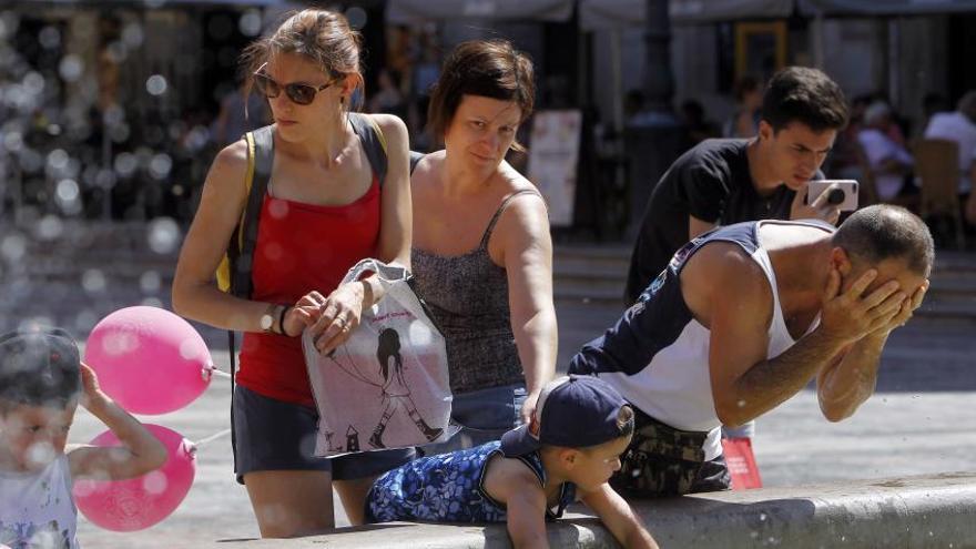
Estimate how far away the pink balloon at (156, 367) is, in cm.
900.8
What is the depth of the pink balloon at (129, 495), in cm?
845.3
